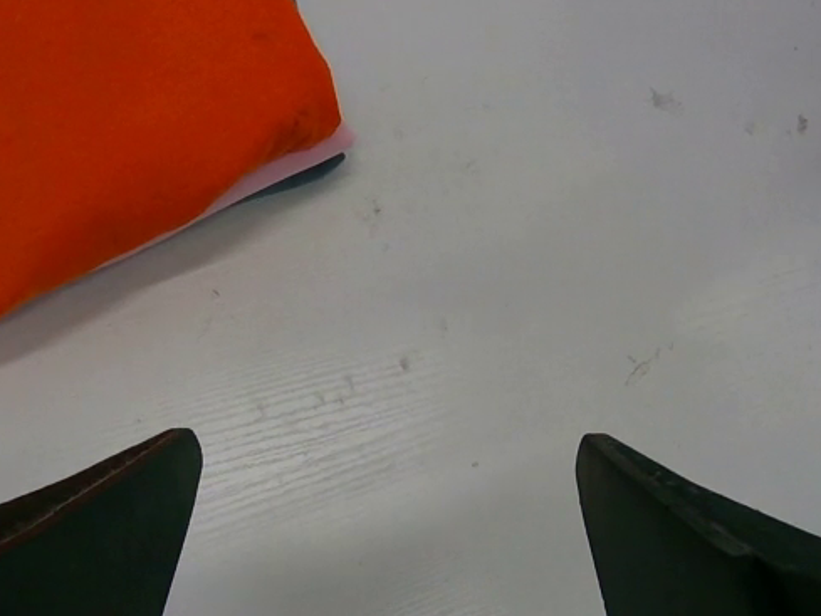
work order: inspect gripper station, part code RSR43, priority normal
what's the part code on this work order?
the part code is RSR43.
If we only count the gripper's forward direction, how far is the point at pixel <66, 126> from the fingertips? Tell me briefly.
165 mm.
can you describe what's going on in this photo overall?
it's a view down at a scuffed, whitish surface, with two dark gripper fingers poking in from the bottom corners. something soft-looking and bright sits in the upper left, with pink and dark layers peeking out from under its edge. nothing is between the fingers right now.
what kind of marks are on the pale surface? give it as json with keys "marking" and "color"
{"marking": "scattered small smudges and scuffs", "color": "grey"}
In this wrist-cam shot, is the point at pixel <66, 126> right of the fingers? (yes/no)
No
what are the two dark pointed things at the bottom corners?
they look like the fingers of the gripper.
